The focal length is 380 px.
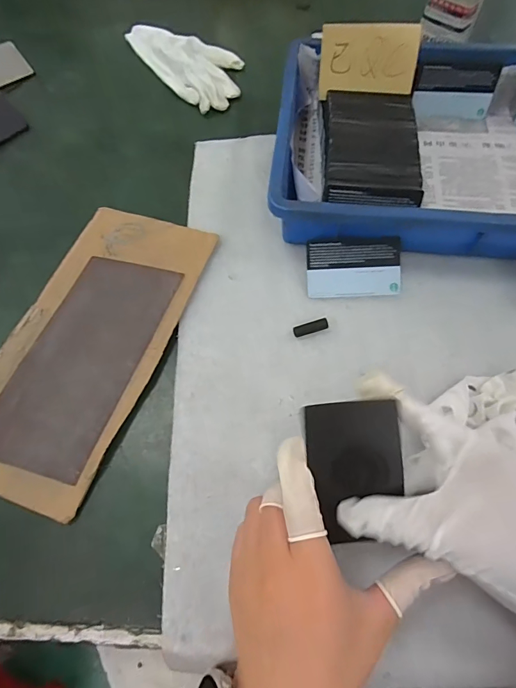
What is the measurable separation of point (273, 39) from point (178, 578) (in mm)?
634

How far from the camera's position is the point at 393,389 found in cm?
23.9

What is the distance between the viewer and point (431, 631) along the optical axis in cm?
25.1

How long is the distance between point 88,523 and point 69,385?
10.9 cm

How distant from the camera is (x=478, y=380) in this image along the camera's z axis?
12.42 inches

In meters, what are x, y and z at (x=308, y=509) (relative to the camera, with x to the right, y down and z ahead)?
(0.027, 0.088, 0.205)

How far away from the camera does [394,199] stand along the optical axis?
13.49 inches

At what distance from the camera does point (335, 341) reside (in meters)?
0.340

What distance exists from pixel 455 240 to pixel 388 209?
68 mm

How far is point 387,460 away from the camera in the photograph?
0.714ft

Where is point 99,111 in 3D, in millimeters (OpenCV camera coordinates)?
(-195, -287, 472)

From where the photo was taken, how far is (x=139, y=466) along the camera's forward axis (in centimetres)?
29.9

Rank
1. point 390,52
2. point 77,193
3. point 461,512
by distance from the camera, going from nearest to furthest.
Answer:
point 461,512
point 390,52
point 77,193

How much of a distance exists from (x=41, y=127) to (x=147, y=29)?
200mm

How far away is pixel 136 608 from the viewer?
26.4cm

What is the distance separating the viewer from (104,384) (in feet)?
1.058

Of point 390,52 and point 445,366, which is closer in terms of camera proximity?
point 445,366

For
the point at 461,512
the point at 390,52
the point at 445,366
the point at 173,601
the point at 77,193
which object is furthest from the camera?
the point at 77,193

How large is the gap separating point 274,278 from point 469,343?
184 millimetres

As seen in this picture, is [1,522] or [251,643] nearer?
[251,643]

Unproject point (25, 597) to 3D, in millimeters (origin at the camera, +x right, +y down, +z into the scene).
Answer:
(-163, 178, 270)

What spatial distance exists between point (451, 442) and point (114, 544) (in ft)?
0.791

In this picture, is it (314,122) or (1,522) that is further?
(314,122)
